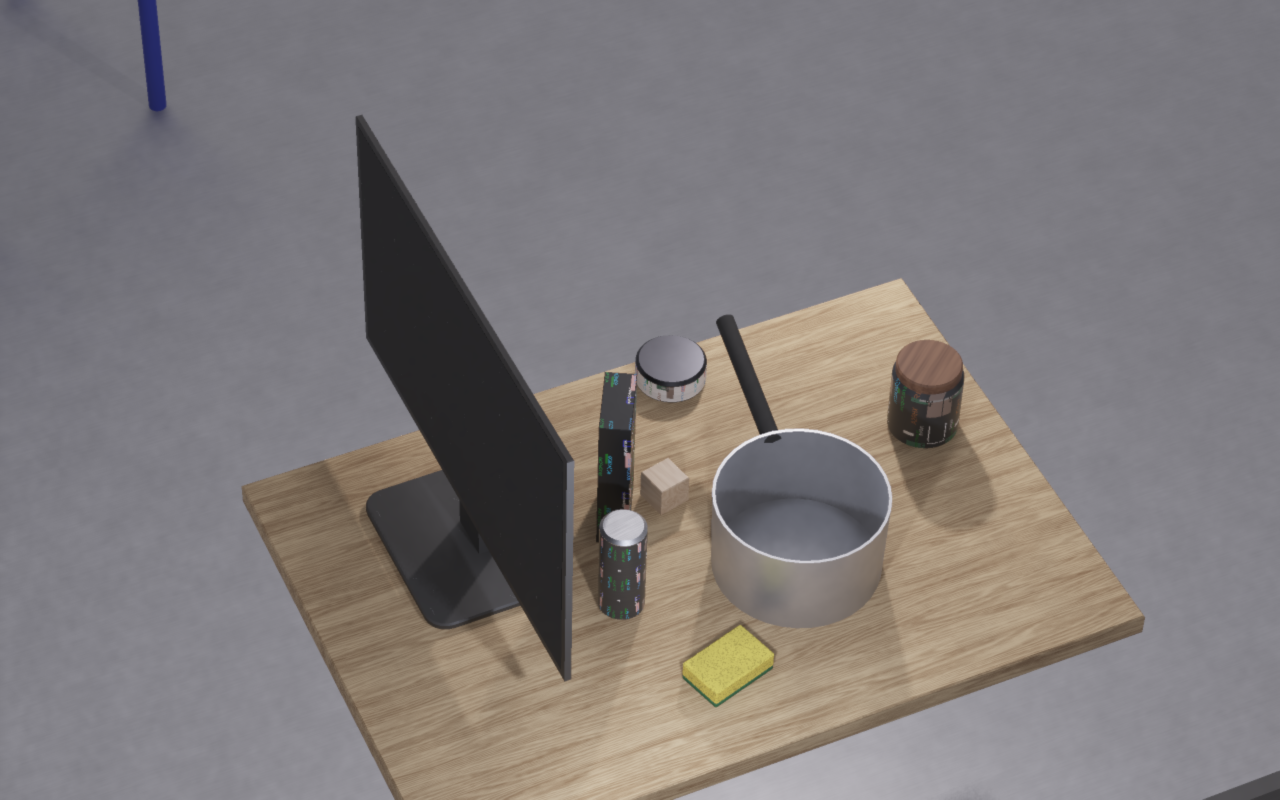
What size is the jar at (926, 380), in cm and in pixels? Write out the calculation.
Physical size ≈ 12.7 cm
Opposite edges: (918, 447), (932, 340)
Size in the image = √((932 − 918)² + (447 − 340)²) = 108 px
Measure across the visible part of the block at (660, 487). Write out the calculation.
Physical size ≈ 5.6 cm
Opposite edges: (643, 497), (685, 474)
Size in the image = √((685 − 643)² + (497 − 474)²) = 48 px
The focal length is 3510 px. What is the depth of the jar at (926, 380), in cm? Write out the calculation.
Depth = focal length × physical size ÷ size in the image = 3510 × 12.7 ÷ 108 = 412.8 cm
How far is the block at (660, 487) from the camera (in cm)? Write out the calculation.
Depth = focal length × physical size ÷ size in the image = 3510 × 5.6 ÷ 48 = 409.5 cm
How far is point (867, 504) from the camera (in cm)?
398.6
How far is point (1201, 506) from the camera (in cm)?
496.5
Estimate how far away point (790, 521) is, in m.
4.02
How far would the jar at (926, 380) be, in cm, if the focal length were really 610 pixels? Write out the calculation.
Depth = focal length × physical size ÷ size in the image = 610 × 12.7 ÷ 108 = 71.7 cm
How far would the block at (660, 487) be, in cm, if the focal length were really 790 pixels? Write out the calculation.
Depth = focal length × physical size ÷ size in the image = 790 × 5.6 ÷ 48 = 92.2 cm
